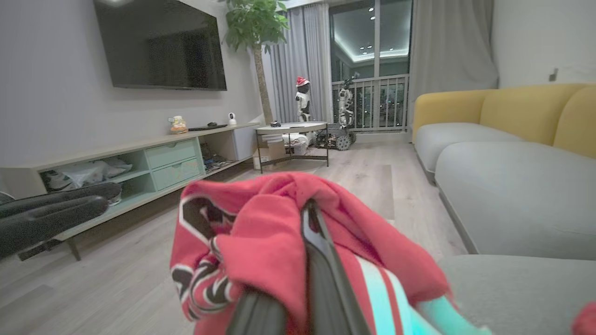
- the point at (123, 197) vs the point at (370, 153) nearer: the point at (123, 197)
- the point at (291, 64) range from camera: 3.67m
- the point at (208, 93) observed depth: 2.44m
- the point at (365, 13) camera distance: 3.51m
